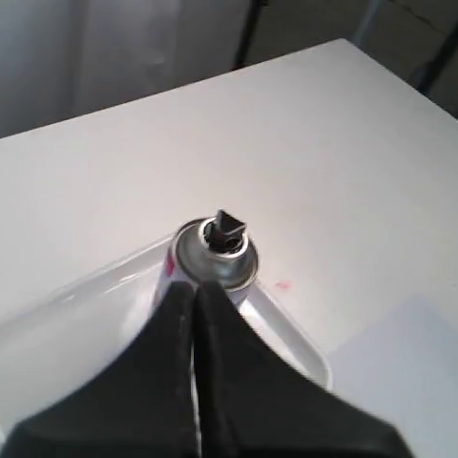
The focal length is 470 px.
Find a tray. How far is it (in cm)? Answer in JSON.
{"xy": [23, 364], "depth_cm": 36.3}
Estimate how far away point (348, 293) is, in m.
0.472
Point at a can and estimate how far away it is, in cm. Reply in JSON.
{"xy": [211, 248], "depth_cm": 28.3}
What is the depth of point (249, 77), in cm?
68.9
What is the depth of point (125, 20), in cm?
71.0
